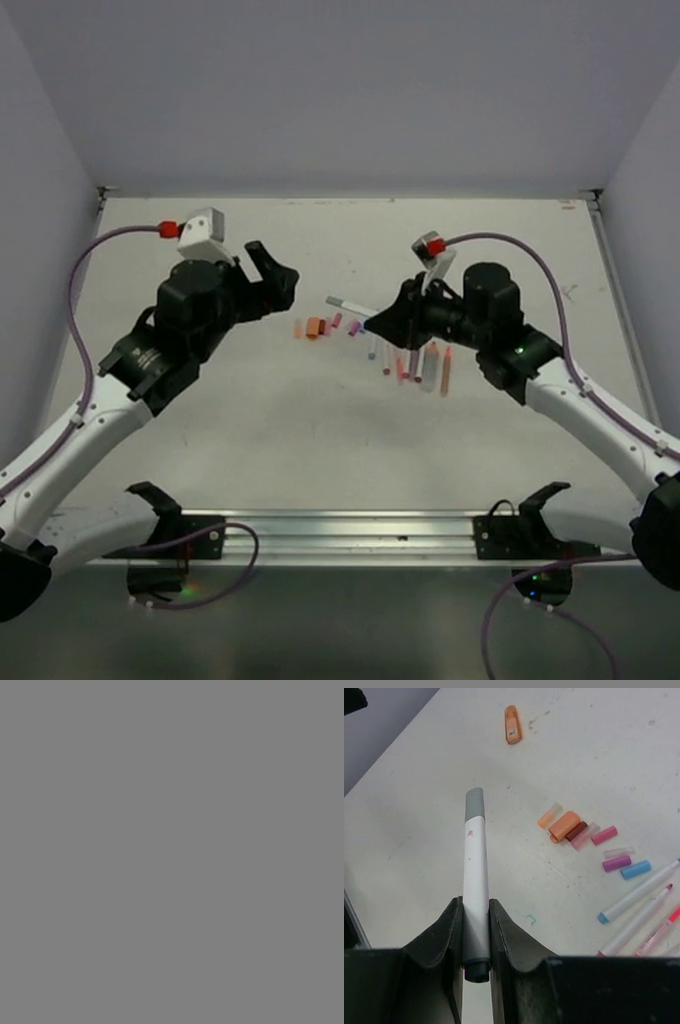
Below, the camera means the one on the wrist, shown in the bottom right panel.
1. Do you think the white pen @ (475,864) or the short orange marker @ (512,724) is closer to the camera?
white pen
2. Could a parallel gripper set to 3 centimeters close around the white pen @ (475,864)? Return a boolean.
True
